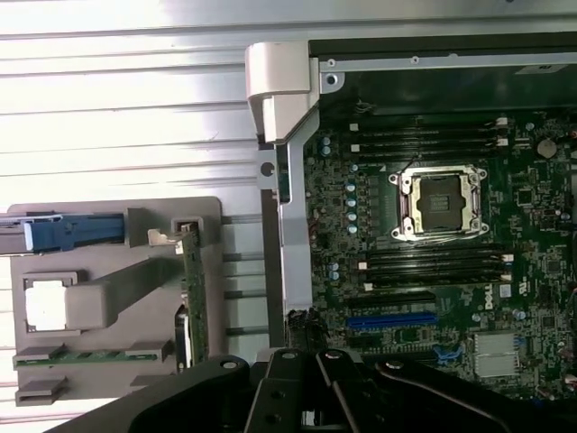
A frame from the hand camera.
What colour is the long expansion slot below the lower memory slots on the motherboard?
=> The long expansion slot is blue.
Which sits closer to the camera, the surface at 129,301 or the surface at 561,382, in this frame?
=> The surface at 129,301
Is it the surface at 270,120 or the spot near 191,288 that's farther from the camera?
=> The spot near 191,288
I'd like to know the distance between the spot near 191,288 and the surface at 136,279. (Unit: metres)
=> 0.047 m
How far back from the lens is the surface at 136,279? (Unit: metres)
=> 0.298 m
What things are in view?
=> Computer case with motherboard, grey parts tray, green circuit boards, blue-handled part, black gripper, ridged metal table
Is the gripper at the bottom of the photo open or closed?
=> The gripper looks closed, with its black fingers close together.
